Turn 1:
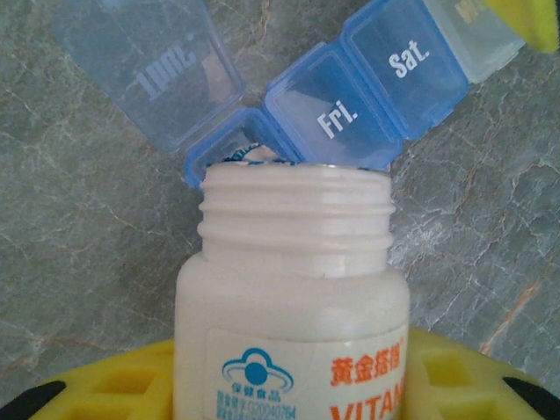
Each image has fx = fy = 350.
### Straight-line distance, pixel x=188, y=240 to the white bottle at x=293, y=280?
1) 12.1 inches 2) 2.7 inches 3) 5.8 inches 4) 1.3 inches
2) 2.7 inches

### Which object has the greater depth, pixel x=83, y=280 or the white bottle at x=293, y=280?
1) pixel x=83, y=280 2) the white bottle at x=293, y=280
1) pixel x=83, y=280

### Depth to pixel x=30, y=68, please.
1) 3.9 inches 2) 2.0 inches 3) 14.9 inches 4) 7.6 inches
1) 3.9 inches

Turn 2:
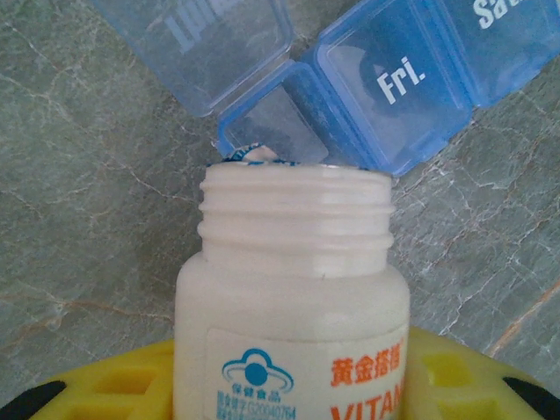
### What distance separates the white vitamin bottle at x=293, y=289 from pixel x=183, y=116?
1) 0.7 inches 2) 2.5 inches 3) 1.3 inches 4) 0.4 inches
2) 2.5 inches

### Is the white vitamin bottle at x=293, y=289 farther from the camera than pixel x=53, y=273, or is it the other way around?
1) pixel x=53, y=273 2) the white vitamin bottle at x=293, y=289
1) pixel x=53, y=273

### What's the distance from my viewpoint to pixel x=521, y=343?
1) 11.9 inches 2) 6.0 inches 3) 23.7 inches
2) 6.0 inches

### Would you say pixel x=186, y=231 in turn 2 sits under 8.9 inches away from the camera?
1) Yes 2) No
1) Yes

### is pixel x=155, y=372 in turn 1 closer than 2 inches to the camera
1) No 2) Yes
1) No

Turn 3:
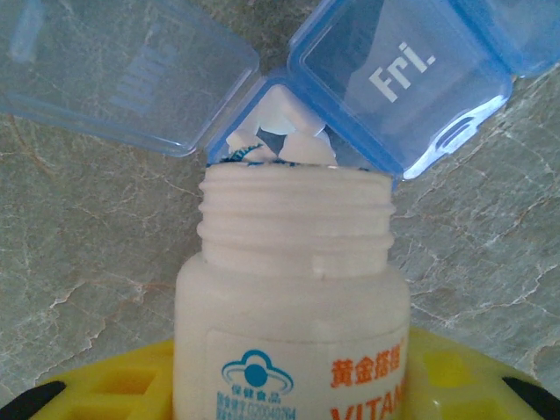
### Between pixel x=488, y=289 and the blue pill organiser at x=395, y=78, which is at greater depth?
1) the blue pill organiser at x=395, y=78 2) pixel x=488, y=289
2) pixel x=488, y=289

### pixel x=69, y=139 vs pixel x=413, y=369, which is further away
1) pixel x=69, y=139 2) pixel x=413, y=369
1) pixel x=69, y=139

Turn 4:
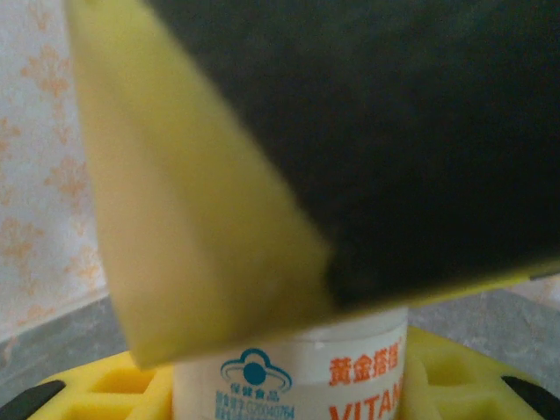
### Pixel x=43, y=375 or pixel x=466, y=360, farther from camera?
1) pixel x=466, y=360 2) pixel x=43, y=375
2) pixel x=43, y=375

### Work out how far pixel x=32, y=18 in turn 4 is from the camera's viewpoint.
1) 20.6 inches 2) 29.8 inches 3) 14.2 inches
3) 14.2 inches

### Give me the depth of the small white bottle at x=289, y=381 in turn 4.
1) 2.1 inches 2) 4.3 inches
1) 2.1 inches

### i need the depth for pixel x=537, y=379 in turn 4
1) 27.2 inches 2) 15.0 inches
2) 15.0 inches

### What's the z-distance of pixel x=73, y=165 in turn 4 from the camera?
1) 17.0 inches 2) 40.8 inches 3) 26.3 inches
1) 17.0 inches

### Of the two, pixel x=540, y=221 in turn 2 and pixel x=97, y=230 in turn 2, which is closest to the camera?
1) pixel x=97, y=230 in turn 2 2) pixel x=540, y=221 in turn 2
1) pixel x=97, y=230 in turn 2

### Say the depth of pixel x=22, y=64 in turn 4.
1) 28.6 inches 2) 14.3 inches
2) 14.3 inches

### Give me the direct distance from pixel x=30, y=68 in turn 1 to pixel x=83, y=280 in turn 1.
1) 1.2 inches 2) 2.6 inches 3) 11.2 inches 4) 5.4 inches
2) 2.6 inches

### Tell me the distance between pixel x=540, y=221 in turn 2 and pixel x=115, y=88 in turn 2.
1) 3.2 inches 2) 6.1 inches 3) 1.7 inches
2) 6.1 inches

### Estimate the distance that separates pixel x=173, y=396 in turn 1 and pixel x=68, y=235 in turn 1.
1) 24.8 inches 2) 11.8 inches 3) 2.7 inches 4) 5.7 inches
3) 2.7 inches

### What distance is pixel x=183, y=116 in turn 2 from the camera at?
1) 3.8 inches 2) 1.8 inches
1) 3.8 inches

